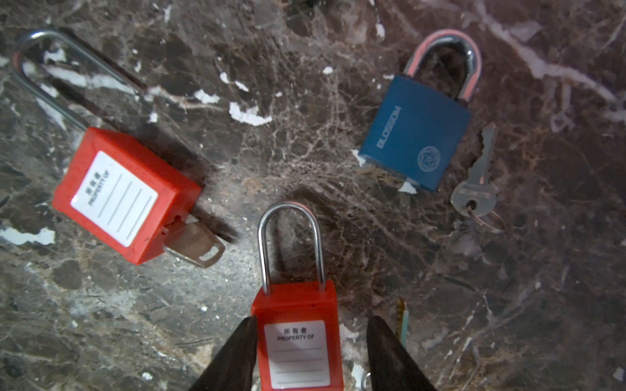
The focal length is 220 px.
<question>Suppose the closed blue padlock at x=416, y=135 and a cup placed at the exact middle of the image trade positions. Which way does the closed blue padlock at x=416, y=135 travel, left or right?</question>
<answer>left</answer>
<question>A card covers exactly one half of the image, right or left. Which half must it be if the closed blue padlock at x=416, y=135 is showing?</question>
<answer>left</answer>
